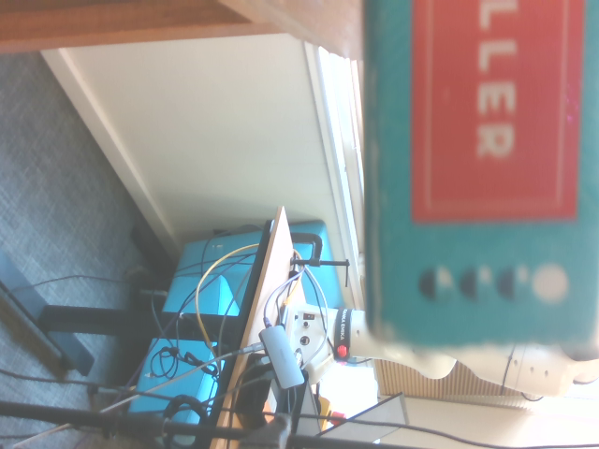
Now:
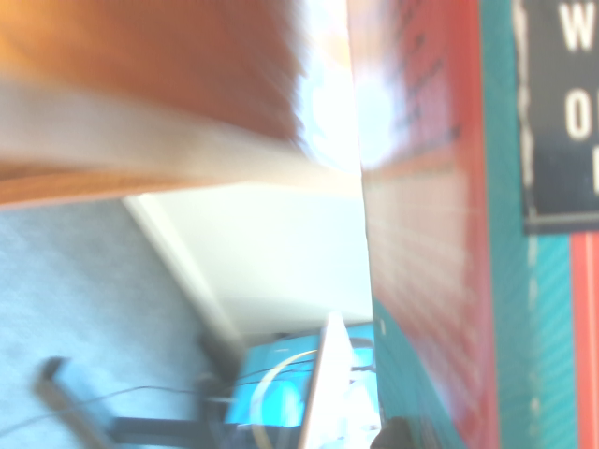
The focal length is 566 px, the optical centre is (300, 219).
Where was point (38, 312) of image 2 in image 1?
out of view
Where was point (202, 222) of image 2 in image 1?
[137, 110]
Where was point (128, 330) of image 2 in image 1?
[57, 219]
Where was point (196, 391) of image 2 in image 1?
[128, 282]
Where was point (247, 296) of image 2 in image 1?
[183, 191]
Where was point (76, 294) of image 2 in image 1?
[0, 177]
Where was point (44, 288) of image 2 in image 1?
out of view
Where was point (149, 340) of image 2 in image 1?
[79, 230]
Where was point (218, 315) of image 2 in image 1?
[151, 210]
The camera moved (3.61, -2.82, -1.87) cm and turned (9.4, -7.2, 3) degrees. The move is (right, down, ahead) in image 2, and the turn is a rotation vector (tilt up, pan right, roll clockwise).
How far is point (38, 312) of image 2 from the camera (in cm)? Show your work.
In image 1: out of view, so can't triangulate
Estimated depth ≈ 144.7 cm
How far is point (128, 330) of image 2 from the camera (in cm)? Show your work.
In image 1: (57, 219)
Lens distortion: small
Corrected for the turn = (57, 219) rotated by (-9.4, 7.2, -3) degrees = (137, 321)
Shift in x = 137 - 128 = 9 px, too small to triangulate
Estimated depth ≈ 179.1 cm
